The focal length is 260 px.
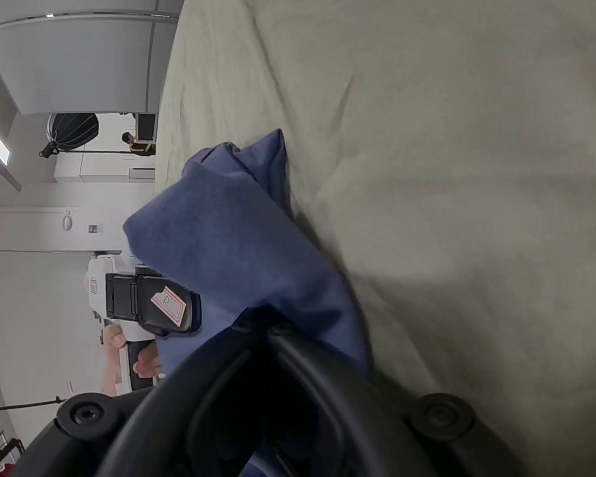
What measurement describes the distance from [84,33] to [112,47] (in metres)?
0.218

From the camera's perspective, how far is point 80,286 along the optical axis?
3.832 meters

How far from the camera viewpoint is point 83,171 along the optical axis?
446.3 cm

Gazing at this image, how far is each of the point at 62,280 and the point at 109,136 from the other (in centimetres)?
370.8

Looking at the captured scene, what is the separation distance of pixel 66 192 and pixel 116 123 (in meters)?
2.238

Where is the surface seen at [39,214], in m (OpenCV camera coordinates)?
(-5.817, -0.317, 3.766)

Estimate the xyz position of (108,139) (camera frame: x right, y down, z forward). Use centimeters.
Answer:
(-471.2, -237.6, 483.9)

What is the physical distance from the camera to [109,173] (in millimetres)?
4751

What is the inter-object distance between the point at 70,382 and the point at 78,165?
4.981 m

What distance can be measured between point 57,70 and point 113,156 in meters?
4.923

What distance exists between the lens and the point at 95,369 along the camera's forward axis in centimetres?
357.6

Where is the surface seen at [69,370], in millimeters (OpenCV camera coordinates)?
(-4341, 2867, 3292)

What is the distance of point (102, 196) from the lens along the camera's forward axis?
4.632 metres

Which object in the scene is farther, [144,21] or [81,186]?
[81,186]

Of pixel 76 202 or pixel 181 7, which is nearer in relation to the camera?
pixel 181 7

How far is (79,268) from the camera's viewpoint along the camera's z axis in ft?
12.951

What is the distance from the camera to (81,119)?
91.29 inches

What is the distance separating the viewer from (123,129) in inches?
198.14

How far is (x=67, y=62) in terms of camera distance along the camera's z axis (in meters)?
0.891

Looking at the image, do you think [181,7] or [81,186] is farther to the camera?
[81,186]

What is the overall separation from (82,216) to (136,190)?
1.435m
